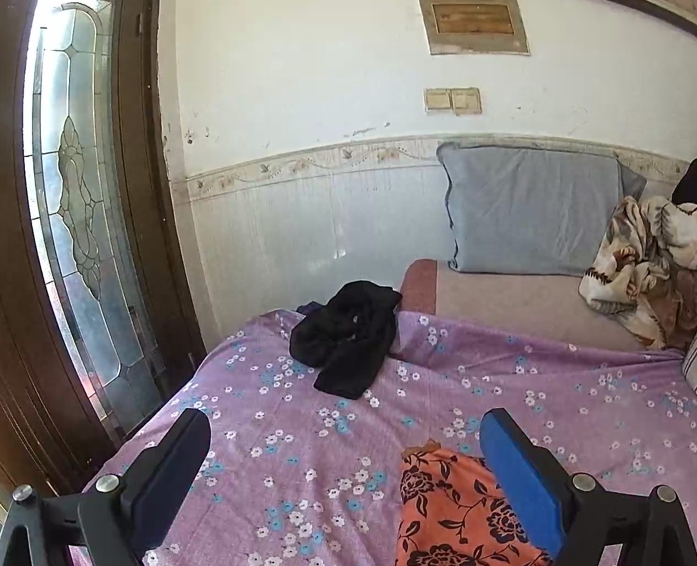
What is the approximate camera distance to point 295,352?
827 millimetres

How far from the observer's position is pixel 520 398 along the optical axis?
641 mm

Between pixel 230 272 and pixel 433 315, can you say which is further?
pixel 230 272

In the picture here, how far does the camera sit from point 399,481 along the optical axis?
0.485m

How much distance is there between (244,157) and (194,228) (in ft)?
1.203

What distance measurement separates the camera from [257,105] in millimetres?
1062

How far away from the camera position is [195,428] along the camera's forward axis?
3.76 inches

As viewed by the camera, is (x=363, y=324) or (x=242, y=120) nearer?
(x=363, y=324)

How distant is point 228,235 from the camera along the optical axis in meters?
1.248

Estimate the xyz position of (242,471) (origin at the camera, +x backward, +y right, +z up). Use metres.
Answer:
(-0.520, -0.190, -0.334)

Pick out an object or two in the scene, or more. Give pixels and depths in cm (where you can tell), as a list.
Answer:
- crumpled black garment (344, 337): 84.8 cm
- orange cloth (460, 533): 33.3 cm
- wooden glass door (29, 224)

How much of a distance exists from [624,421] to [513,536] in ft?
1.364

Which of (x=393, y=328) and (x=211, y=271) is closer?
(x=393, y=328)

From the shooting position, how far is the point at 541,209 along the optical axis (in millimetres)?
817

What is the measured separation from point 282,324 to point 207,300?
0.506m

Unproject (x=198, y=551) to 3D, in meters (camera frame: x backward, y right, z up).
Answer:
(-0.342, -0.221, -0.386)

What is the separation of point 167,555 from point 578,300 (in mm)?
1023

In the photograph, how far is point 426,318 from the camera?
2.685ft
